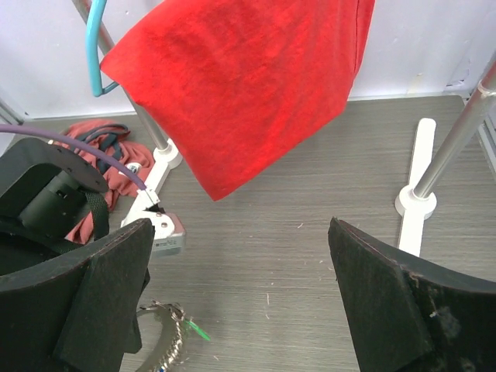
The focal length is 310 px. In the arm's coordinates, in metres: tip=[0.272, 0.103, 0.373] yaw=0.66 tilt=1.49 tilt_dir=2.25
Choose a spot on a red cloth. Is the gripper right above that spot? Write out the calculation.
Red cloth: at (240, 77)
Spot straight below the gripper: (288, 343)
Error right in the picture: about -0.014 m
Error up in the picture: about 0.209 m
Picture right, in the arm's axes = (cos(yaw), sin(yaw)) = (cos(0.66), sin(0.66)) = (0.790, 0.613)
Picture up, in the arm's axes = (-sin(yaw), cos(yaw)) = (-0.613, 0.790)
Move = error right * picture right + error up * picture up = -0.014 * (0.790, 0.613) + 0.209 * (-0.613, 0.790) = (-0.139, 0.157) m
New position = tip + move = (0.272, 0.103) + (-0.139, 0.157) = (0.133, 0.260) m
Distance to move = sqrt((-0.139)^2 + 0.157^2) = 0.210 m
Lined up (within 0.02 m)? 0.210 >= 0.02, so no
